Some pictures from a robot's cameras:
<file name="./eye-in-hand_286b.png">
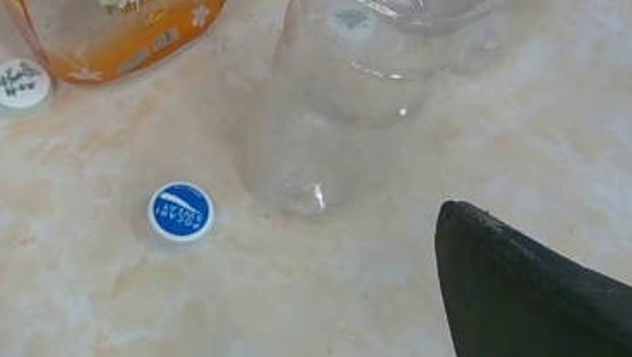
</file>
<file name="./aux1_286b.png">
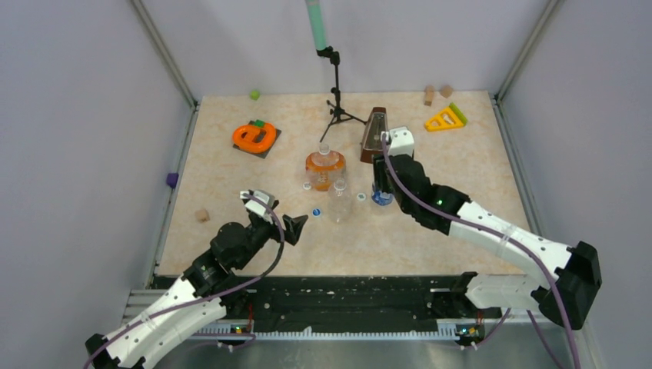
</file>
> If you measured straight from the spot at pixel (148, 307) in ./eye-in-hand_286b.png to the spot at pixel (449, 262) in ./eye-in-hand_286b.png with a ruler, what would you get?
About 199 mm, straight-line.
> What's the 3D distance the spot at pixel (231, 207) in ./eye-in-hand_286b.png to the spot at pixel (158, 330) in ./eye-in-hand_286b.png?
About 67 mm.
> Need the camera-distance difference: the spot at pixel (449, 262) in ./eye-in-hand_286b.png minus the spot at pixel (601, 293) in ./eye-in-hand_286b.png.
The gap is 39 mm.
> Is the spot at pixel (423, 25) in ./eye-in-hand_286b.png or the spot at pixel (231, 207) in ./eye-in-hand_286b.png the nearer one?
The spot at pixel (423, 25) in ./eye-in-hand_286b.png, I think.
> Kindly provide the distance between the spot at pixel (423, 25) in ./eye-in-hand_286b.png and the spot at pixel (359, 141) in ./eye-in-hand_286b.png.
approx 71 mm
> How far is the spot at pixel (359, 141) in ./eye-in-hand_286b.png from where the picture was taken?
Looks like 293 mm.
